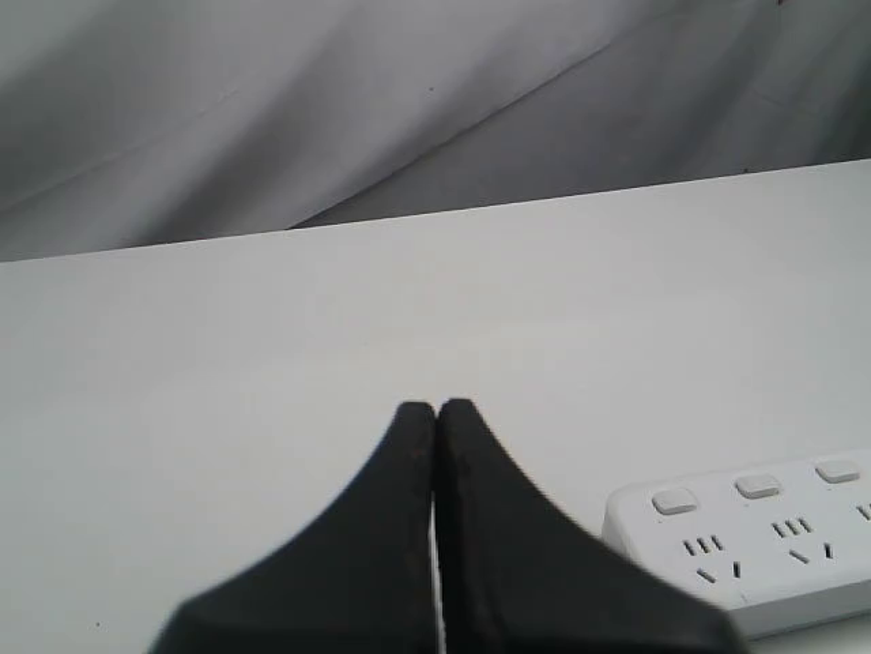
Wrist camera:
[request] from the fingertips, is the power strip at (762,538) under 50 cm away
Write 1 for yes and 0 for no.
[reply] 1
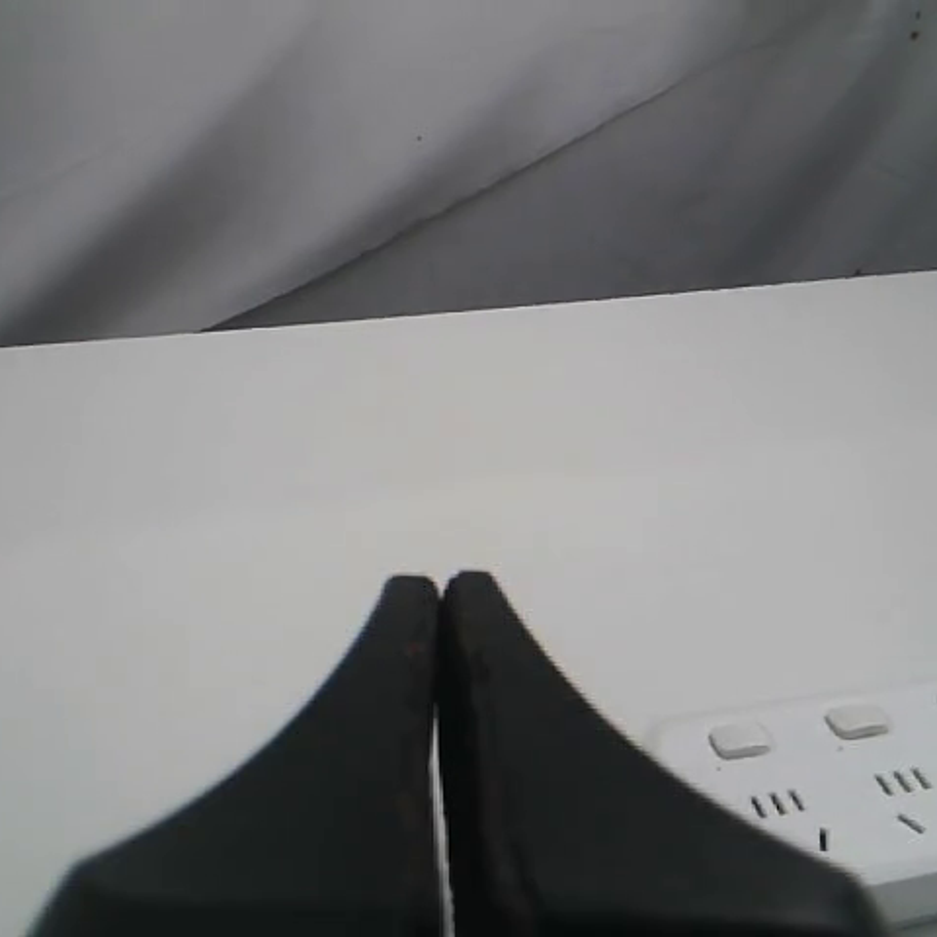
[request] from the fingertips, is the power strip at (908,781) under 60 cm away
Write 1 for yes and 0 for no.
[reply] 1
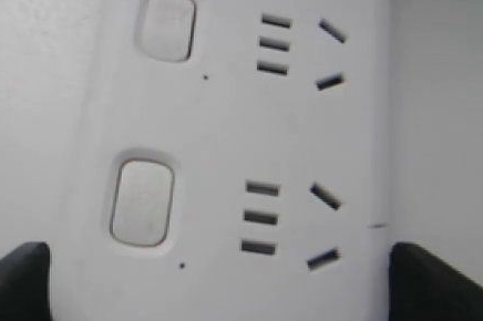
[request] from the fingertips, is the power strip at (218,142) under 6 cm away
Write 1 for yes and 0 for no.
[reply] 1
